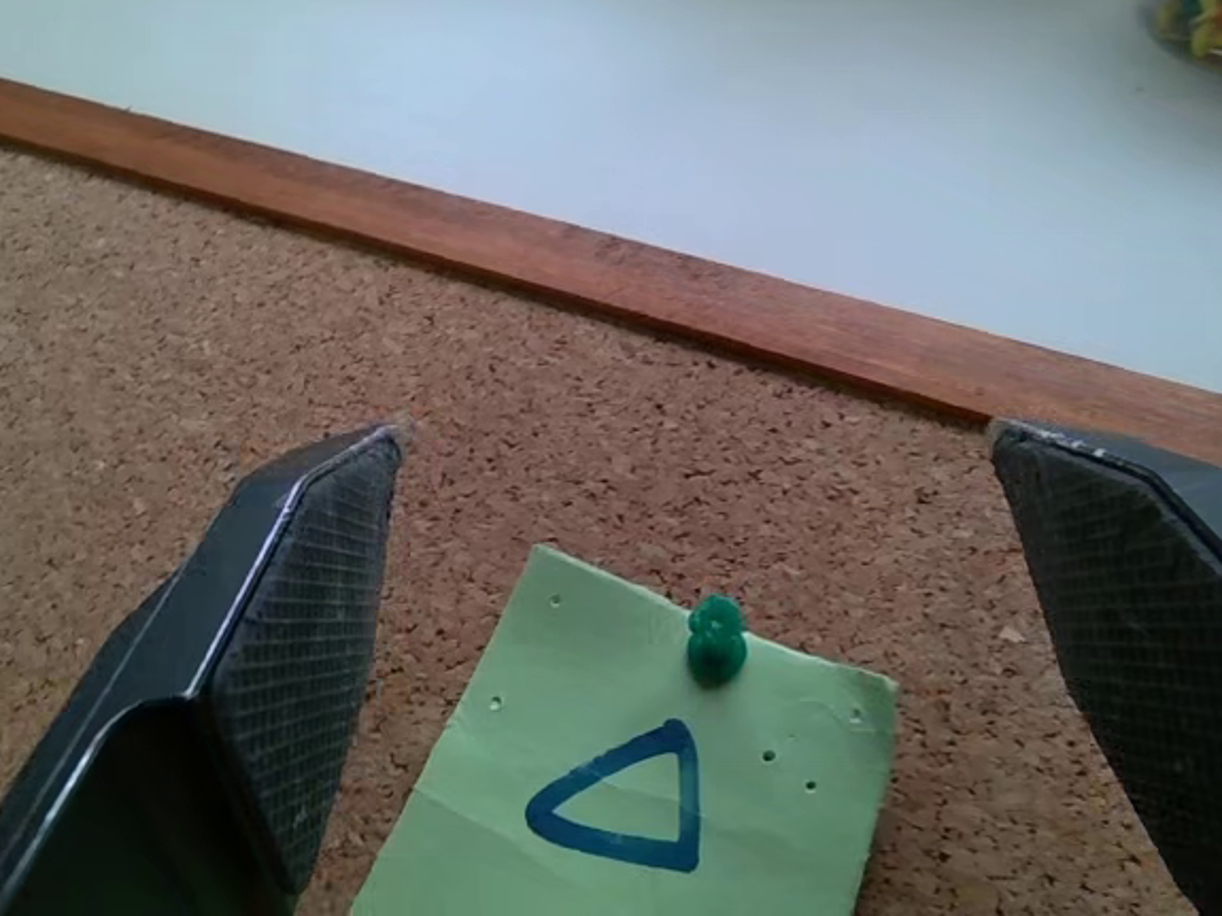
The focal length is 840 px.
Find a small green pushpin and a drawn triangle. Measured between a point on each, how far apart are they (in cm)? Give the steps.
Small green pushpin: at (715, 642), depth ≈ 11.1 cm
Drawn triangle: at (647, 810), depth ≈ 10.4 cm
Offset in the image plane ≈ 2.2 cm
Depth offset = 11.1 - 10.4 = 0.7 cm
Straight-line distance = sqrt(offset in the image plane^2 + depth offset^2) = sqrt(2.2^2 + 0.7^2) = 2.3 cm
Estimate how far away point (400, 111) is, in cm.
20.5
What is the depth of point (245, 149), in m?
0.19
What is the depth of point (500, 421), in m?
0.14
